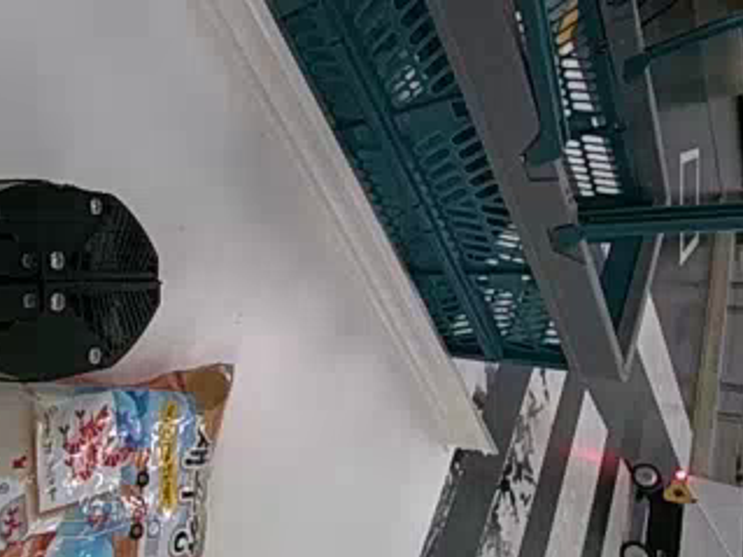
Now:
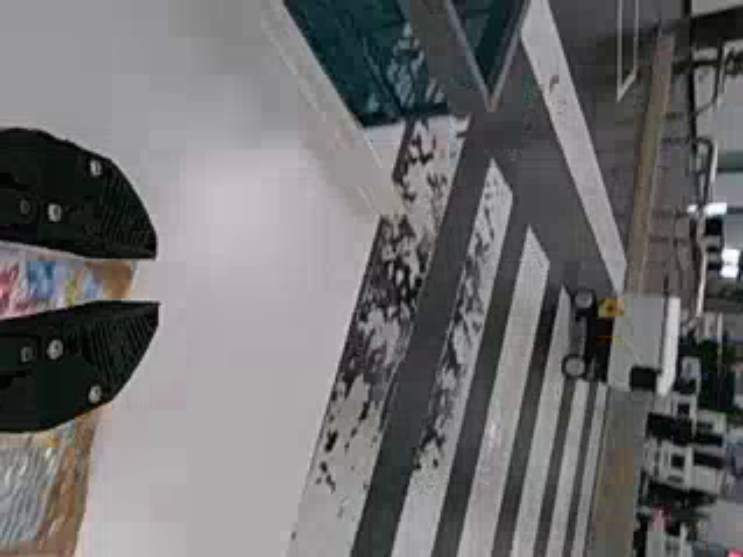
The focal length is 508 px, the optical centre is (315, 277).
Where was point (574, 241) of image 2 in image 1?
[634, 408]
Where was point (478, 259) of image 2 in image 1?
[531, 423]
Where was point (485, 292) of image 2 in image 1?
[537, 460]
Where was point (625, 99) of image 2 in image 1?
[688, 262]
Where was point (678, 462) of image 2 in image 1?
out of view
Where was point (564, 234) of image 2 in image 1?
[624, 400]
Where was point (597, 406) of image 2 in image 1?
out of view
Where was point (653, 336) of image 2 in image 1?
[734, 537]
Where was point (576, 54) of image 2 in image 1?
hidden
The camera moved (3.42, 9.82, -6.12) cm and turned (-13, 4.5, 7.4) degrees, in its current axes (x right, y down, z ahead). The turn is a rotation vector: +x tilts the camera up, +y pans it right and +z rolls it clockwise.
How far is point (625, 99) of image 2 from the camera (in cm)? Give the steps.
Match in image 1: (688, 262)
Lens distortion: small
With the camera's turn undone = (688, 262) rotated by (13, -4.5, -7.4) degrees = (632, 102)
Shift in x = 632 - 625 = 7 px, too small to triangulate
Depth by eye ≈ 527.5 cm
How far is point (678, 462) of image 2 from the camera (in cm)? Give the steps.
Match in image 1: out of view, so can't triangulate
Depth by eye ≈ 710.4 cm
